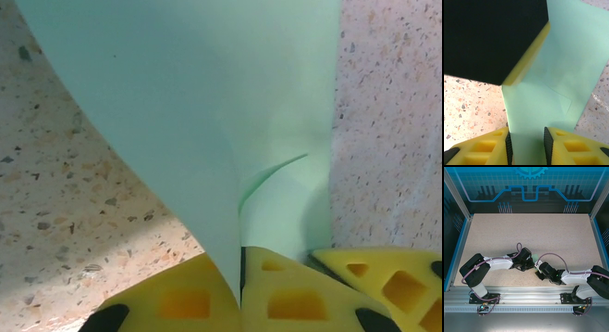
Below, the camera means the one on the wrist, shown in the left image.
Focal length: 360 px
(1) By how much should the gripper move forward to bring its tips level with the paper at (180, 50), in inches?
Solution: 1.0
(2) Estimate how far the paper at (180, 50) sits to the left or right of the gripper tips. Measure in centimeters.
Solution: 1.6 left
